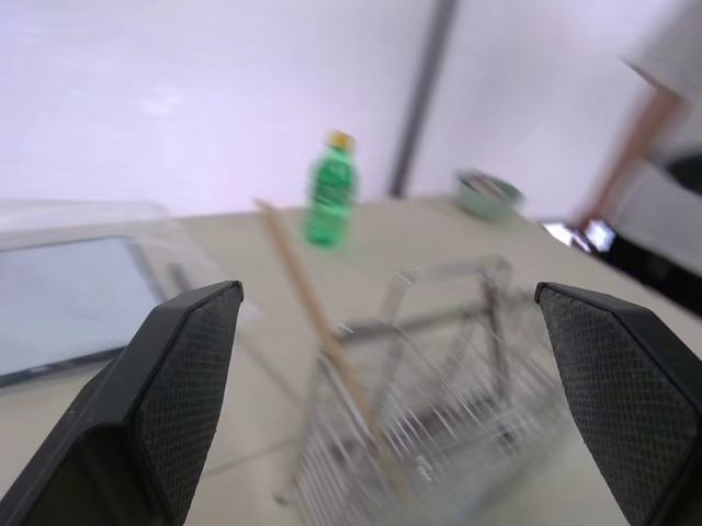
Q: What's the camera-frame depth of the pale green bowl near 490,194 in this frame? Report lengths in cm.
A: 83.2 cm
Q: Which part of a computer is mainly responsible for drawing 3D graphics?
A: The graphics card (GPU)
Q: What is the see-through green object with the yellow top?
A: A plastic bottle
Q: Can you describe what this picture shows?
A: A blurry view between two dark gripper fingers shows a light table with a metal wire rack, a wooden stick, a green bottle and a bowl, with part of a person at the right.
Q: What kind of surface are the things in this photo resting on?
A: They are resting on a pale, cream-coloured tabletop.
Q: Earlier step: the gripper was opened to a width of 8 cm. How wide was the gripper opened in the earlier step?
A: The gripper was opened to 8 cm.
